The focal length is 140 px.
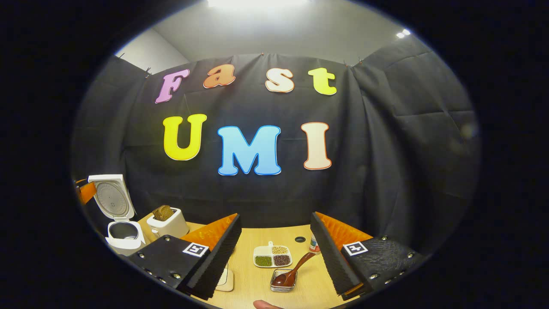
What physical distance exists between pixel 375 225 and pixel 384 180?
12.76 inches

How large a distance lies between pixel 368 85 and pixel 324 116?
53.1 cm

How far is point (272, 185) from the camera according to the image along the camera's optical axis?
80.7cm

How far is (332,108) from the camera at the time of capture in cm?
87.2

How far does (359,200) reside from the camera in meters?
0.779

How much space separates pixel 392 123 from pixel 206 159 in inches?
46.94

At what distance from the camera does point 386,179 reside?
630 mm

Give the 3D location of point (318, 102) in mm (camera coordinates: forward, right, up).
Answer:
(861, 293, 429)

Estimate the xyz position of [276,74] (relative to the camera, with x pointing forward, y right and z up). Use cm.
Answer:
(83.3, 0.2, 68.2)

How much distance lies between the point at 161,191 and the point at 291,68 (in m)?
1.390

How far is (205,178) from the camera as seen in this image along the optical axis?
2.461 feet

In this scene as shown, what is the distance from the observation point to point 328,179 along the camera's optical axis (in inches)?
33.64

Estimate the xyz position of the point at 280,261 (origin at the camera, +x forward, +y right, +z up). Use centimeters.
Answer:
(44.3, 2.2, -51.5)

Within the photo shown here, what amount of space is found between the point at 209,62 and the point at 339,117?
1112mm

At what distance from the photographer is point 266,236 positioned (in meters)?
0.665

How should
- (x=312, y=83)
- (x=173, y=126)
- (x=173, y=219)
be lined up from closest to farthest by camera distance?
(x=173, y=219) → (x=173, y=126) → (x=312, y=83)

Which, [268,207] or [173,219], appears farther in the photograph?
[268,207]

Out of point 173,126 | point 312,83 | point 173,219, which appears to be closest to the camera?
point 173,219

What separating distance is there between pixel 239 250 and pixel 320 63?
1597 millimetres

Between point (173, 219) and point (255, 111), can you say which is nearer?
point (173, 219)

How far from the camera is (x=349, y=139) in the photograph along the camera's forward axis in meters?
0.843

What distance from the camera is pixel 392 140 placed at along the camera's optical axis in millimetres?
632

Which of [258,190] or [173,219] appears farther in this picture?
[258,190]
